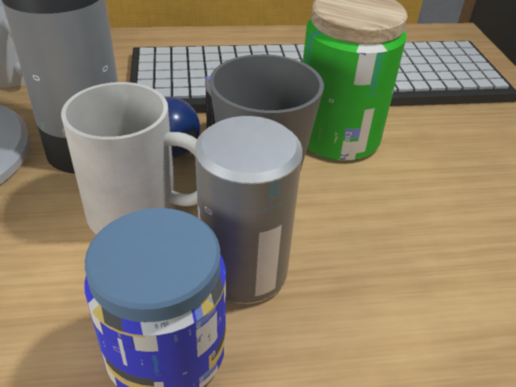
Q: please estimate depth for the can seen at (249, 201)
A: ~31.1 centimetres
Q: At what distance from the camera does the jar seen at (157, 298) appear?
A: ~26.4 centimetres
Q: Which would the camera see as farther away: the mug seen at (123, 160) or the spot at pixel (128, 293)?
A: the mug seen at (123, 160)
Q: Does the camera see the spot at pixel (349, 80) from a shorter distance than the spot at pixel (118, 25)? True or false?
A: true
